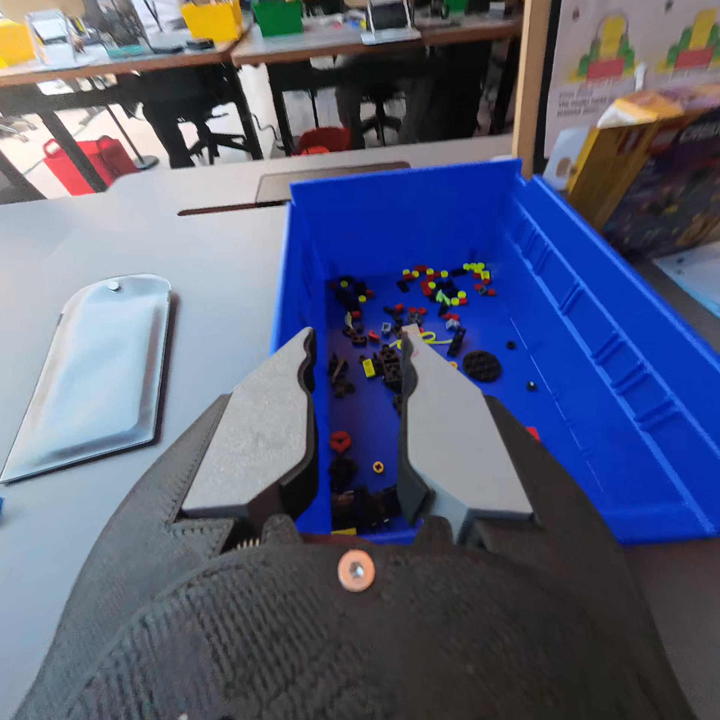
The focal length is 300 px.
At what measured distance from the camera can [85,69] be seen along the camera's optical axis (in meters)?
1.219

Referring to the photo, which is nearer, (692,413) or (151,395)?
(692,413)

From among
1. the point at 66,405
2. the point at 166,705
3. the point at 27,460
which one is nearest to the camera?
the point at 166,705

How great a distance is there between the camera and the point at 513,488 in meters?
0.067

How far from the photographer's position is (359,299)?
32.0 centimetres

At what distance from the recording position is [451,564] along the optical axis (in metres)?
0.051

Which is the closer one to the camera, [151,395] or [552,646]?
[552,646]

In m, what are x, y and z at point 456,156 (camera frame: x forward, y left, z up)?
(0.520, -0.166, 0.351)

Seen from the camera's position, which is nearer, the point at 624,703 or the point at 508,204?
the point at 624,703

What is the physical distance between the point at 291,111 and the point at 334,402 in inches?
144.63

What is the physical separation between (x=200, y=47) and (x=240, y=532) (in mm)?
1865

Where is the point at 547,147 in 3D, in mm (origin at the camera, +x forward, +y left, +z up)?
(303, -188, 213)

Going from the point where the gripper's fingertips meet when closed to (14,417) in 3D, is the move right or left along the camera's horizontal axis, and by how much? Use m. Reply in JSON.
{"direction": "left", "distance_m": 0.304}

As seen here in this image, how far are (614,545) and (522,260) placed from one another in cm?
26.6

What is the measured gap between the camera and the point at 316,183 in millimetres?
273

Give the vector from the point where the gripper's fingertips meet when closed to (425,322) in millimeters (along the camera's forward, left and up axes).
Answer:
(147, -65, 22)

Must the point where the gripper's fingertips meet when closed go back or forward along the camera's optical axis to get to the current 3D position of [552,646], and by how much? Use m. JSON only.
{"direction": "back", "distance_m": 0.110}

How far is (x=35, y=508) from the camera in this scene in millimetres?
220

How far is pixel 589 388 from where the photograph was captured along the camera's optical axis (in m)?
0.207

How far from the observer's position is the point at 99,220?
1.528 ft

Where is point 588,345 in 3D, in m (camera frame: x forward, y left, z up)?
(0.208, -0.157, 0.010)

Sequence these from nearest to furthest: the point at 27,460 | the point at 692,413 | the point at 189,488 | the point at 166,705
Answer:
the point at 166,705
the point at 189,488
the point at 692,413
the point at 27,460

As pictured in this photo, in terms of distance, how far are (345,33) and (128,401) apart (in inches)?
71.14

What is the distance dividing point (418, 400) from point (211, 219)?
48.0 centimetres

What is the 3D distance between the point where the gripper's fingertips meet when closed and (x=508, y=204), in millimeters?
240

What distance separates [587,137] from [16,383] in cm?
53.2

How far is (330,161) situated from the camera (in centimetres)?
54.0
